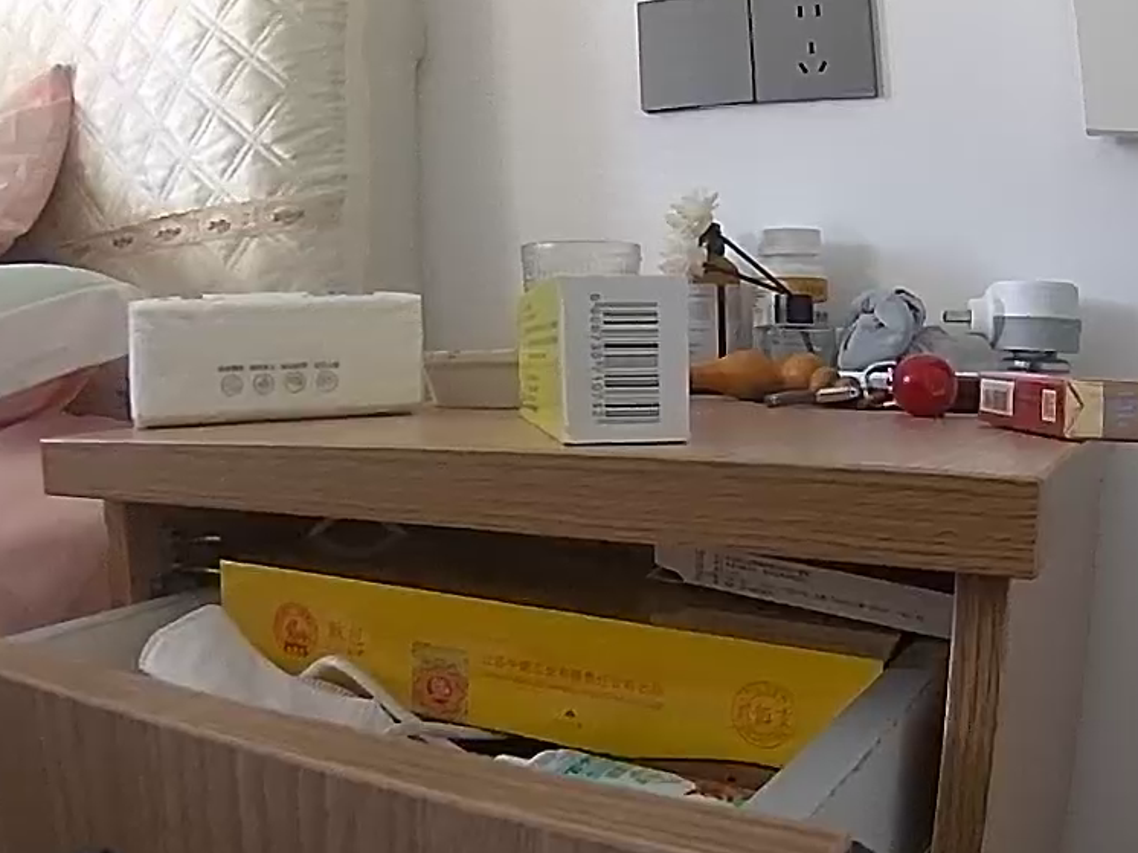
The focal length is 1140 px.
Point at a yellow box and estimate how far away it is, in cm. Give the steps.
Location: (556, 675)
Edge pixels: (533, 737), (552, 611)
Size in pixels = sqrt((552 - 533)^2 + (737 - 611)^2) = 127 px
Real size ≈ 4.7 cm
Distance = focal length * real size / size in pixels = 1140 * 4.7 / 127 = 42.2 cm
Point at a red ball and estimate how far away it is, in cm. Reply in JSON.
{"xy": [919, 379], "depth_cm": 47.8}
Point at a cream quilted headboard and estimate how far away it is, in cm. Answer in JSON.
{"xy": [232, 22], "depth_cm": 77.8}
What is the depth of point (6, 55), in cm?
94.8
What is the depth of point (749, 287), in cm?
69.4
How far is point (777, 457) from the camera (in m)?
0.30
